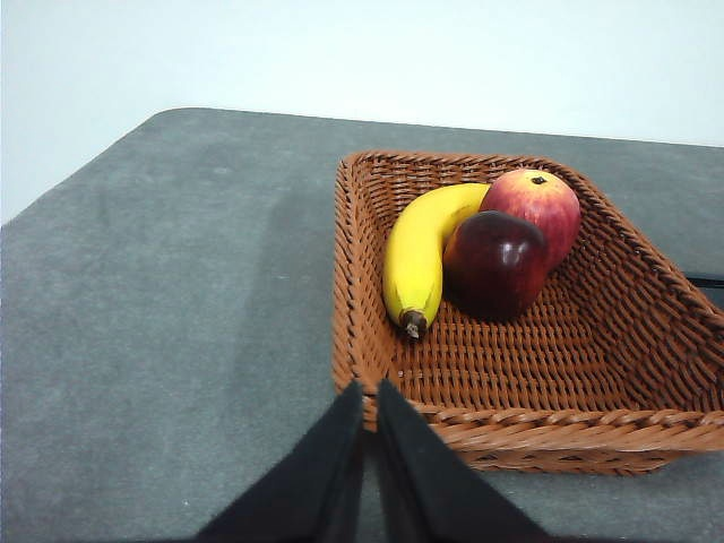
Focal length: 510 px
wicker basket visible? Yes.
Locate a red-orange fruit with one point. (x=534, y=204)
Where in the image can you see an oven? No oven in view.
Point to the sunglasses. Not visible.
